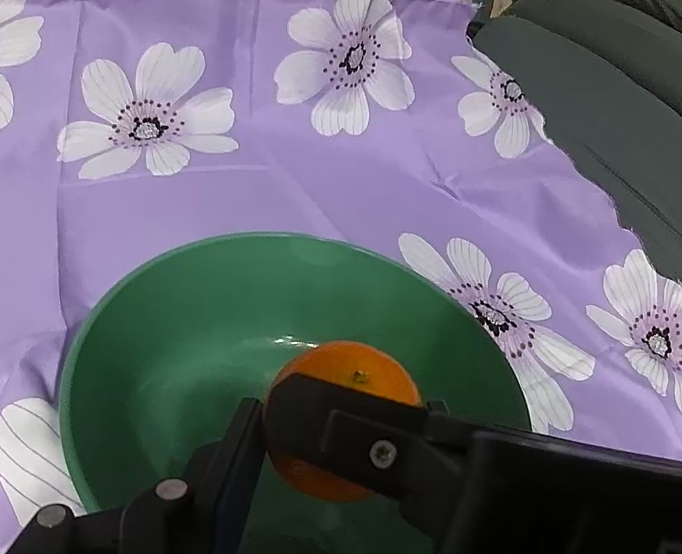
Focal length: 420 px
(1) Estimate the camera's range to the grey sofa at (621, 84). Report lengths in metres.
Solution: Looks like 0.558 metres.
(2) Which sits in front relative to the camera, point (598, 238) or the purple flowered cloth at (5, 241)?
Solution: The purple flowered cloth at (5, 241), I think.
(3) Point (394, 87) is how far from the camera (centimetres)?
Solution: Approximately 59.8 centimetres.
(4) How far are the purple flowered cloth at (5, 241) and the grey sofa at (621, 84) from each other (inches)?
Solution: Around 34.4 inches, point to point.
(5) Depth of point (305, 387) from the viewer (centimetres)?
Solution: About 8.8 centimetres.
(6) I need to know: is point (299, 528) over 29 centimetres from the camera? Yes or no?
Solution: no
